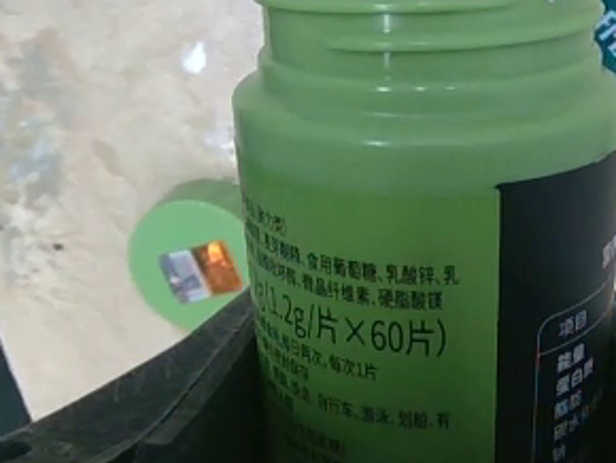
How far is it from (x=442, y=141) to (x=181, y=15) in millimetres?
197

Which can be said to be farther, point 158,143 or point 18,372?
point 18,372

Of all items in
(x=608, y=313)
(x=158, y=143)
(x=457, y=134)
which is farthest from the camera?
(x=158, y=143)

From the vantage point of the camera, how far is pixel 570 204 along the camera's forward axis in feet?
0.287

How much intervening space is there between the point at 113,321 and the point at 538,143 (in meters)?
0.260

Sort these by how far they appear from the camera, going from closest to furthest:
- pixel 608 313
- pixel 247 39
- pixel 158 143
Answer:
pixel 608 313, pixel 247 39, pixel 158 143

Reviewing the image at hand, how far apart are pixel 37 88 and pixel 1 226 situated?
0.186 ft

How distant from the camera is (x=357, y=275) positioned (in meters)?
0.090

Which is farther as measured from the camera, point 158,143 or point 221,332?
point 158,143

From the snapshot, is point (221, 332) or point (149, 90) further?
point (149, 90)

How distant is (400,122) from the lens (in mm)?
84

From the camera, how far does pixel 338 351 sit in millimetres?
95

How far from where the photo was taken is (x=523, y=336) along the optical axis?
0.091 m

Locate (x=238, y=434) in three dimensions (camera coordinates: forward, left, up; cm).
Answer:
(10.7, 0.8, -2.5)

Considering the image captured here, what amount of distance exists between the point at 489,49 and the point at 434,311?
0.028 m

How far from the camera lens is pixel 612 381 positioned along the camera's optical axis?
0.358 feet

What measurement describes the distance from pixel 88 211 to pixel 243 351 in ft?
0.677

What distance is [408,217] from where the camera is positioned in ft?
0.280

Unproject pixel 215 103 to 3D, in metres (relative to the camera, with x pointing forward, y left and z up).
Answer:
(0.273, 0.029, 0.041)

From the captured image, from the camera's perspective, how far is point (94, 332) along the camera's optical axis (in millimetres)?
327

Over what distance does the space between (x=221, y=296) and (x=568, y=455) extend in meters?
0.190

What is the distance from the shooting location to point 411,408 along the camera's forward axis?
0.094 m

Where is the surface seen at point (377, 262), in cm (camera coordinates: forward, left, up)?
(8.9, -0.7, -0.3)
